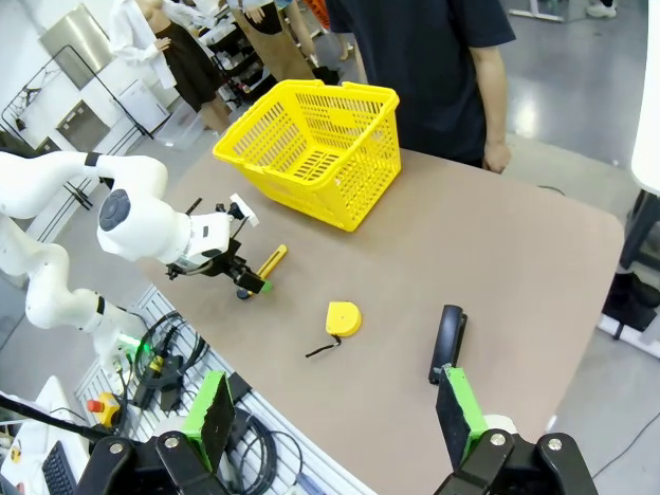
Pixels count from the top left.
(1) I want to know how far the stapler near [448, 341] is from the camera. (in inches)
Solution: 20.4in
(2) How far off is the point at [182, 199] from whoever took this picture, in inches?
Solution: 43.6in
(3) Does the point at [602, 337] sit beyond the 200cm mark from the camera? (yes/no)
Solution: no
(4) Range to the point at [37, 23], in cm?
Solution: 252.6cm
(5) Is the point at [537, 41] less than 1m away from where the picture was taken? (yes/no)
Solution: no
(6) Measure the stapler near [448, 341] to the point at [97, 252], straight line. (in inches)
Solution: 131.0in
